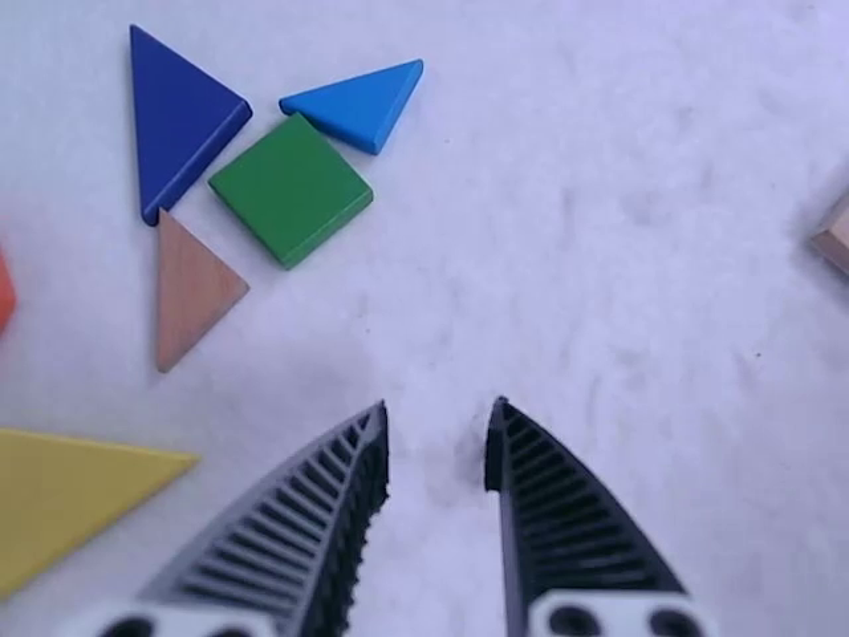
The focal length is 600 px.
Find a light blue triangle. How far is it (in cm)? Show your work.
Pixel: (356, 105)
Edge pixels: (349, 79), (370, 154)
Span in pixels = √((370 - 349)² + (154 - 79)²) = 78 px
True span ≈ 2.6 cm
Distance from the camera = focal length · true span / span in pixels = 600 · 2.6 / 78 = 20.0 cm
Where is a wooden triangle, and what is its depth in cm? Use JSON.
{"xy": [193, 284], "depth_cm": 17.8}
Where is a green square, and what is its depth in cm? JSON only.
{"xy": [289, 190], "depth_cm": 18.3}
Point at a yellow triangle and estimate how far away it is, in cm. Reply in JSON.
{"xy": [66, 493], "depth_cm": 16.4}
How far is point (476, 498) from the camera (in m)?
0.172
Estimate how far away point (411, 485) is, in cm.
17.2
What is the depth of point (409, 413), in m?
0.177
